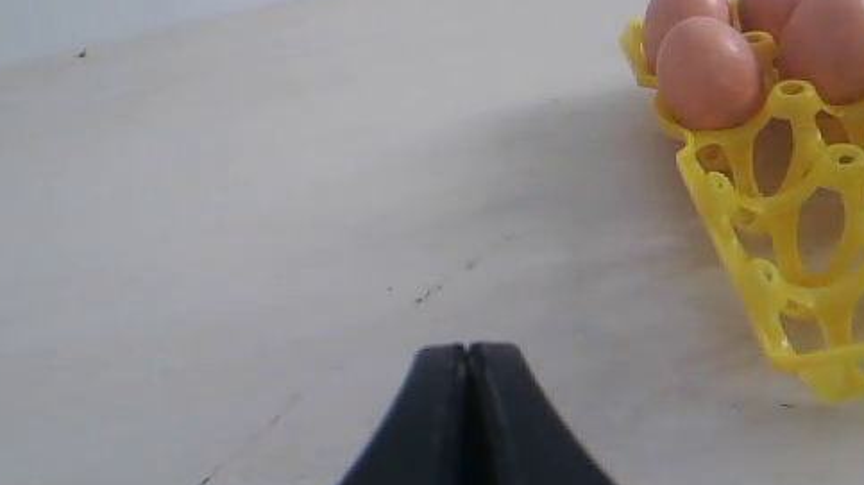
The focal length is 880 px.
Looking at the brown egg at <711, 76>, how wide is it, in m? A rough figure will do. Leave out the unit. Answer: 0.04
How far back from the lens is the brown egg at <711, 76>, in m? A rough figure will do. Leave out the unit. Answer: 0.36
